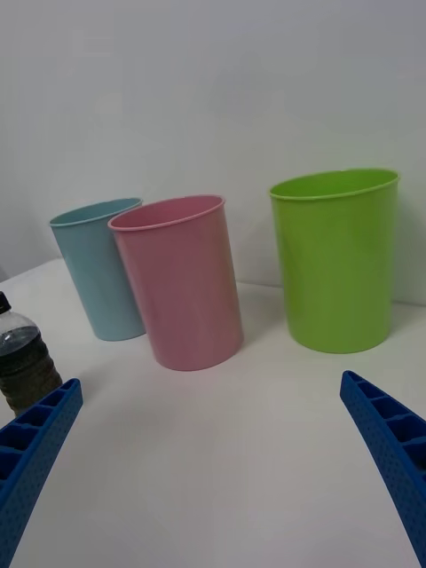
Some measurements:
If I'm looking through this camera, how far away is the spot at 263,486 (m)?

0.327 metres

Is the spot at 140,100 further back in the scene than the spot at 140,303? Yes or no?

yes

Measure the spot at 295,448 to the spot at 172,422, straight line. (in m)

0.150 metres

